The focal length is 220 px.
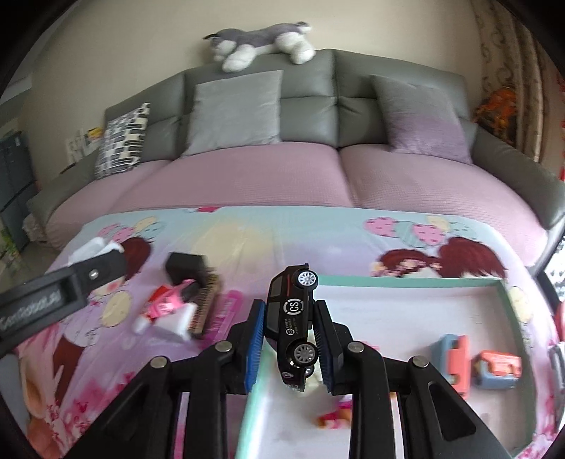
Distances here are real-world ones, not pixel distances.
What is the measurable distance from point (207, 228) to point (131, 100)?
1.36m

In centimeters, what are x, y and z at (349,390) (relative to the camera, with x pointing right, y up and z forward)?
(2.4, -5.4, 6.7)

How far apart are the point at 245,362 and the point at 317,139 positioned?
94.2 cm

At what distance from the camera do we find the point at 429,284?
0.679 feet

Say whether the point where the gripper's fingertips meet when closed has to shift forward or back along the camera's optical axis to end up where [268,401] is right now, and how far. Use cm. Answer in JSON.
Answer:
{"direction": "forward", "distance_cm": 2.8}

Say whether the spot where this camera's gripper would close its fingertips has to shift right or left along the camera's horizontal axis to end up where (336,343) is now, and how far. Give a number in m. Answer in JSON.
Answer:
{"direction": "right", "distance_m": 0.020}

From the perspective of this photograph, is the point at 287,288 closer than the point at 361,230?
Yes

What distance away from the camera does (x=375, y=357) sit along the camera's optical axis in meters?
0.07

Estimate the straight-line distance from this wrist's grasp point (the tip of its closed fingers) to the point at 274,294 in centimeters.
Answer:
1.6

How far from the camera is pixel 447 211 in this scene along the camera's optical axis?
389mm

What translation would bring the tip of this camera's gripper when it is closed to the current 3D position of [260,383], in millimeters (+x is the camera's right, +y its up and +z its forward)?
(-23, -77, 28)

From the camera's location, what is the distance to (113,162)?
31.79 inches

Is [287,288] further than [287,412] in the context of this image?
No

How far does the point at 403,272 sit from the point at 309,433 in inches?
8.63

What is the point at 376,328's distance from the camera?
0.661 ft

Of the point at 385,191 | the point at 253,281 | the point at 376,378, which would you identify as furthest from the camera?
the point at 385,191

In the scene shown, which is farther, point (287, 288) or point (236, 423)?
point (236, 423)

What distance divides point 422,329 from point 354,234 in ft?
0.58

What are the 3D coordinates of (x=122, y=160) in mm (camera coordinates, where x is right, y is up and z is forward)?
(-845, 456, 810)

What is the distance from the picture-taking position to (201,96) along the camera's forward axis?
2.435 ft

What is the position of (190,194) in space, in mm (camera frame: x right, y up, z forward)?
(-244, 139, 504)

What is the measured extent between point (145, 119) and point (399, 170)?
48.03 inches

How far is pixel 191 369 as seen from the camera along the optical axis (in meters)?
0.07

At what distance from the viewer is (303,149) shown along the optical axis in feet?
2.36

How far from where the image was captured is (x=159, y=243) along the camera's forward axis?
1.121 ft

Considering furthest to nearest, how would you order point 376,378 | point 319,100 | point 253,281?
point 319,100
point 253,281
point 376,378

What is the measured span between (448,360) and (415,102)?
91.8 cm
